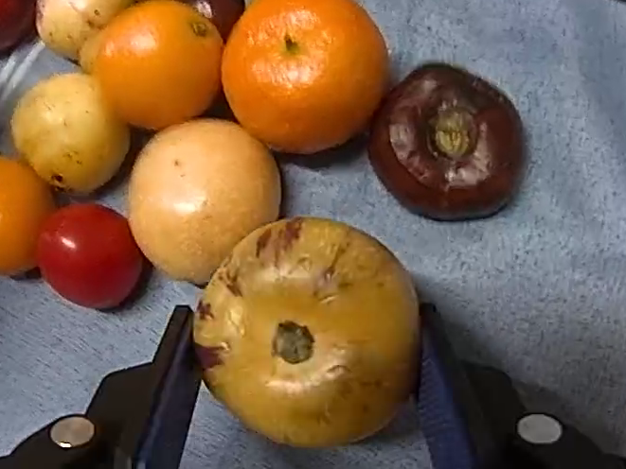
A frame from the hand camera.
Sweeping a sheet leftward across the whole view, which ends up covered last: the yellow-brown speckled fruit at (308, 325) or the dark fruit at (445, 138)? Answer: the yellow-brown speckled fruit
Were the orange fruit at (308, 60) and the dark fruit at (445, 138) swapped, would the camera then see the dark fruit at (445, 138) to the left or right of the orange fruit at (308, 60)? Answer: left
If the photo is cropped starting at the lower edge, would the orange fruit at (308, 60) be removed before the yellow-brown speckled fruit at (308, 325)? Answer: no
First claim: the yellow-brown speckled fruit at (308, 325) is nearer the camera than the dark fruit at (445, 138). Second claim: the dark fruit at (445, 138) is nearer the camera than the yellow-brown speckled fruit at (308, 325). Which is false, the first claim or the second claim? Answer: the second claim
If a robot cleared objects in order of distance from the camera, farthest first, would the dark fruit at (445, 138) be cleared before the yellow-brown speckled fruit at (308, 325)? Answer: yes
